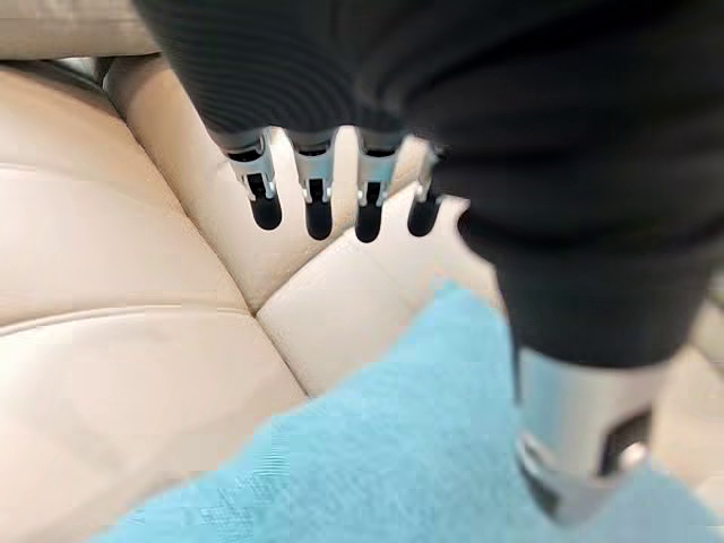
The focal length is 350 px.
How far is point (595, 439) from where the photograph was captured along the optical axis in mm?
69

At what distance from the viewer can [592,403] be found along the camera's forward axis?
0.07 meters

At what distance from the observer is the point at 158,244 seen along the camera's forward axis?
0.41 meters

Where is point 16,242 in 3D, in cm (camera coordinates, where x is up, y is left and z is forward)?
(4.2, 29.2, 28.8)

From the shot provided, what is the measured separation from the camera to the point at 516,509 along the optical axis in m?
0.18

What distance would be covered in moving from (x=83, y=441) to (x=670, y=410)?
18.97 inches

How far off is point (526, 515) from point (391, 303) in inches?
10.32

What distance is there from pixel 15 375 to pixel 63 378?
2.6 cm

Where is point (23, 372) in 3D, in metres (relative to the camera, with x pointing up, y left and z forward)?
(-0.053, 0.231, 0.233)

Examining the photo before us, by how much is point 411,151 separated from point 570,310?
45.1 centimetres

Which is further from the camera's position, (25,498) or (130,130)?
(130,130)

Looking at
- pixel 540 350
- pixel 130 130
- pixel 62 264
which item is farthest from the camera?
pixel 130 130

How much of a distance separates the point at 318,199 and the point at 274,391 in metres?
0.26

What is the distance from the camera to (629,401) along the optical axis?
0.06 m

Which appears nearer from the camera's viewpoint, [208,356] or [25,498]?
[25,498]

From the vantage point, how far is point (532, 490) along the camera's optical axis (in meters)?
0.09

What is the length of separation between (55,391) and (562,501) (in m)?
0.30

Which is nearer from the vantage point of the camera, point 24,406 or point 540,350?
point 540,350

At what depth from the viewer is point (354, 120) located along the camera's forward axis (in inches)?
3.26

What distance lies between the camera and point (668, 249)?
0.05m

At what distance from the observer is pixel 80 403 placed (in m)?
0.24

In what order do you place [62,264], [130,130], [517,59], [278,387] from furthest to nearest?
[130,130]
[278,387]
[62,264]
[517,59]

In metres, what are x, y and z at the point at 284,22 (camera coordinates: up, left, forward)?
(0.043, 0.013, 0.056)
